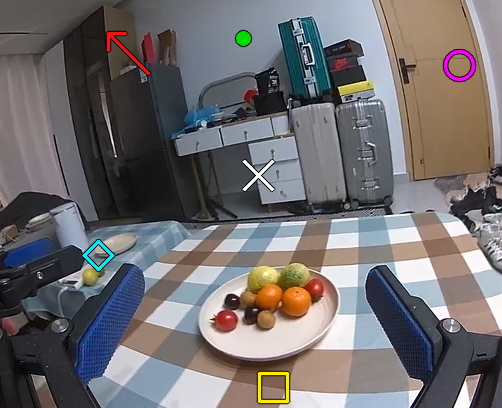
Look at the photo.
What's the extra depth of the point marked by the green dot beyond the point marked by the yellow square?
2.07 m

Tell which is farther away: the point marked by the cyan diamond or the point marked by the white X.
the point marked by the white X

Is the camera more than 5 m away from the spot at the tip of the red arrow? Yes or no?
no

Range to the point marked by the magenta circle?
1.83 m

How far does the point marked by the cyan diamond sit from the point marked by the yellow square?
0.98 m

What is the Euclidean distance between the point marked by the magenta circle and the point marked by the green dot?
2.26 m

